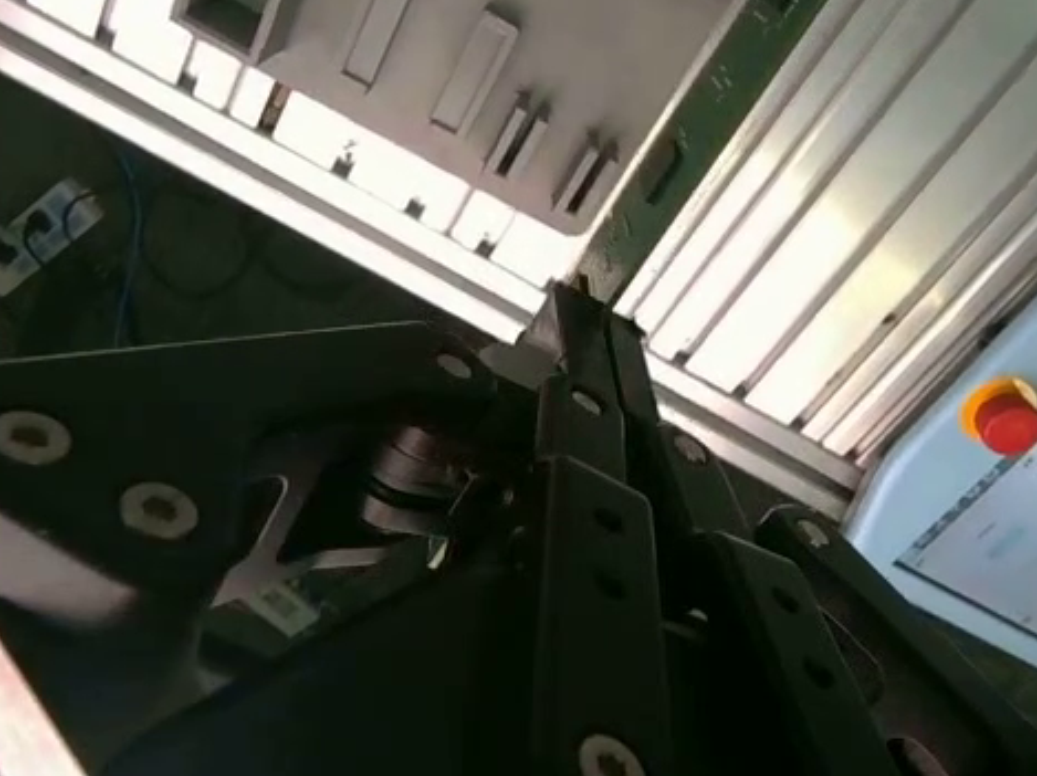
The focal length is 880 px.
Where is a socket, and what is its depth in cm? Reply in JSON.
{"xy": [38, 235], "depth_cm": 132.5}
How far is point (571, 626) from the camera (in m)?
0.078
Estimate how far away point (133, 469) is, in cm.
7.6
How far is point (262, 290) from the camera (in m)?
1.373
